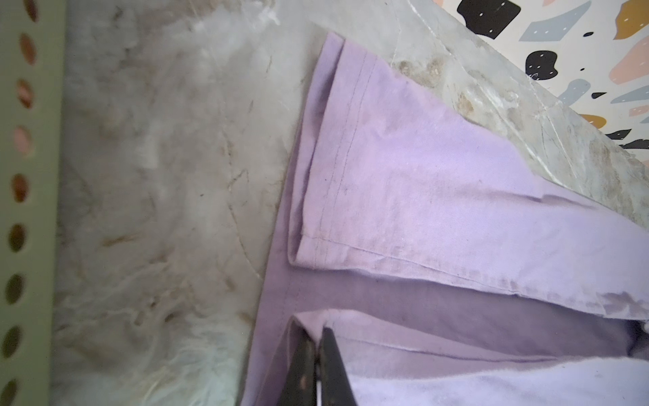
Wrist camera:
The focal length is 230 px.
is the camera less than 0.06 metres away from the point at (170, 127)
nope
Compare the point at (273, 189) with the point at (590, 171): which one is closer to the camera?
the point at (273, 189)
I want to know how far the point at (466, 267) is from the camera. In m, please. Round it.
0.16 metres
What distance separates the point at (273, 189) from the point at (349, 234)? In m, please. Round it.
0.05 metres
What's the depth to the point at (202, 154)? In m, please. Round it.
0.12 metres
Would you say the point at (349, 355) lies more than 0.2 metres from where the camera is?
nope
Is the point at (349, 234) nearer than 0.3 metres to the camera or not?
yep
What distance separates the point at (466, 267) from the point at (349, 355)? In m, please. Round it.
0.10 metres
